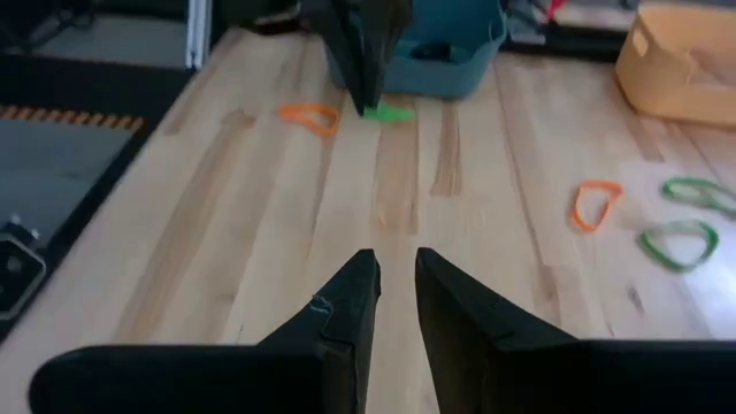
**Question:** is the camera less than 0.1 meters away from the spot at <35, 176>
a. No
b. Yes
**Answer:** a. No

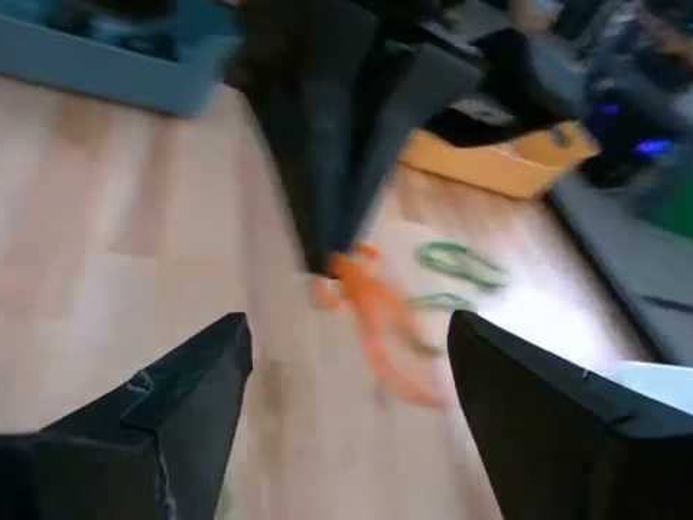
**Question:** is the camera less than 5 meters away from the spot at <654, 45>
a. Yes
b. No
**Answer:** a. Yes

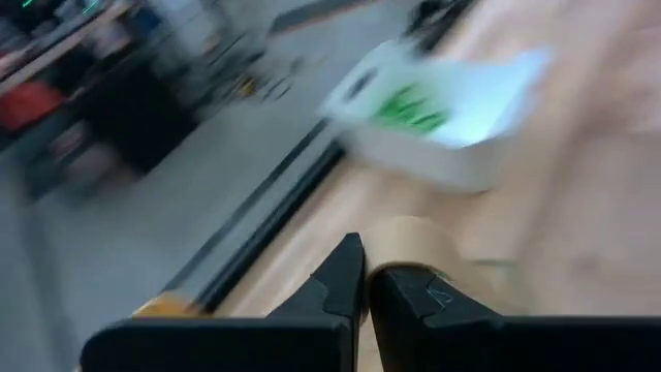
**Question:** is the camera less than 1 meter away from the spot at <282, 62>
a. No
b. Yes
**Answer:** a. No

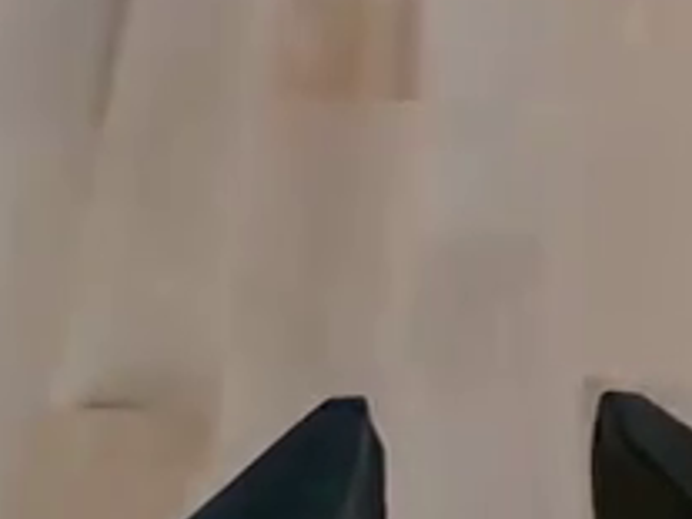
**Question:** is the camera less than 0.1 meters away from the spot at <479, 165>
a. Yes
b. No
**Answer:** b. No

